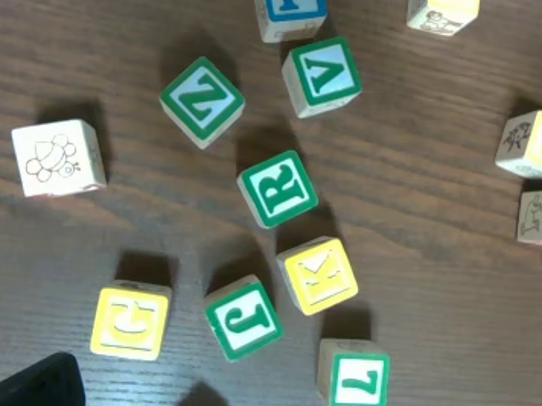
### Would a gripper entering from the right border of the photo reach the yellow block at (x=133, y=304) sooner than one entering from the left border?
no

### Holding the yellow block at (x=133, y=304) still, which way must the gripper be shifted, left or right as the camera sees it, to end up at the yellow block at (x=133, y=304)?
left

